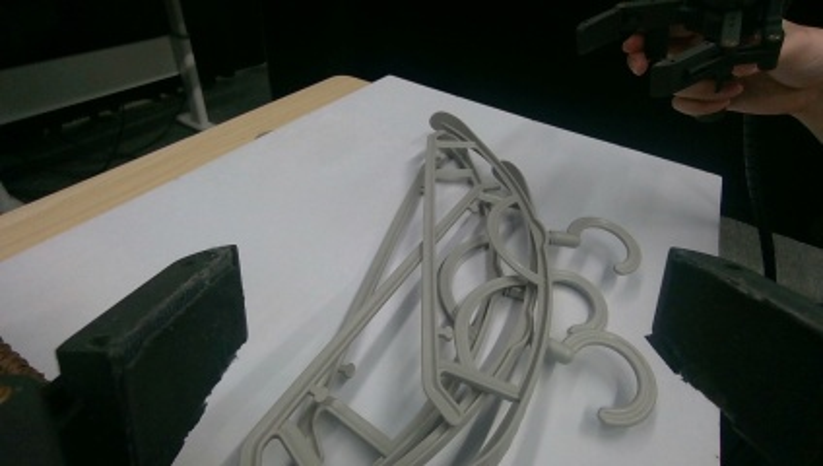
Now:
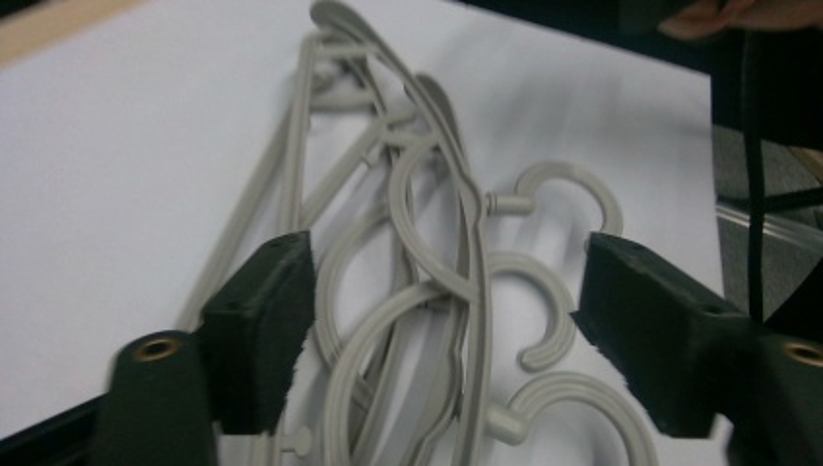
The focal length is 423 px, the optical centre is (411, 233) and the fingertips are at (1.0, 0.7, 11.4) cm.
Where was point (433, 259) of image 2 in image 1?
[515, 261]
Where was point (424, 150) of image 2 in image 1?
[506, 205]
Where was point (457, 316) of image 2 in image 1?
[529, 296]
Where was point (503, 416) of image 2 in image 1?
[559, 345]
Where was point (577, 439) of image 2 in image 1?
[605, 378]
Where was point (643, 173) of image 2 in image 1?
[659, 231]
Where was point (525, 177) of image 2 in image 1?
[573, 225]
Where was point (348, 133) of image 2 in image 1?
[455, 194]
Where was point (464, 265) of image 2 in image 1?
[534, 267]
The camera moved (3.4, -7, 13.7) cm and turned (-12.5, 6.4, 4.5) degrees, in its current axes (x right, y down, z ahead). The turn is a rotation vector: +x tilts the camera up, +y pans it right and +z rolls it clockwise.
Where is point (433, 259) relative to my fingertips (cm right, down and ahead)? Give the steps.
Same point in image 1: (515, 261)
Lens distortion: small
Corrected for the turn = (515, 261) rotated by (12.5, -6.4, -4.5) degrees = (465, 162)
Parallax in y = 162 - 259 = -97 px
Pixels from centre = 162 - 233 = -71 px
Depth = (focal length * move down - pixels from centre * move ahead) / parallax = (423 * (-7) - (-71) * 13.7) / (-97) = (-2961 - (-972.7)) / (-97) = -1988.3 / (-97) = 20.5 cm
Right of the camera = (x - centre x) * depth / focal length = (433 - 411) * 20.5 / 423 = 1.1 cm
Down from the camera = (y - centre y) * depth / focal length = (259 - 233) * 20.5 / 423 = 1.3 cm
Offset = (right, down, depth) - fingertips = (1.1, 1.3, 20.5) - (1.0, 0.7, 11.4) = (0.1, 0.6, 9.1) cm
Between the fingers? no
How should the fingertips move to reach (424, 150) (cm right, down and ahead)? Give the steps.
Same point in image 1: (506, 205)
Lens distortion: small
Corrected for the turn = (506, 205) rotated by (12.5, -6.4, -4.5) degrees = (454, 105)
Parallax in y = 105 - 150 = -45 px
Pixels from centre = 105 - 233 = -128 px
Depth = (focal length * move down - pixels from centre * move ahead) / parallax = (423 * (-7) - (-128) * 13.7) / (-45) = (-2961 - (-1753.6)) / (-45) = -1207.4 / (-45) = 26.8 cm
Right of the camera = (x - centre x) * depth / focal length = (424 - 411) * 26.8 / 423 = 0.8 cm
Down from the camera = (y - centre y) * depth / focal length = (150 - 233) * 26.8 / 423 = -5.3 cm
Offset = (right, down, depth) - fingertips = (0.8, -5.3, 26.8) - (1.0, 0.7, 11.4) = (-0.2, -6.0, 15.4) cm
Between the fingers? no
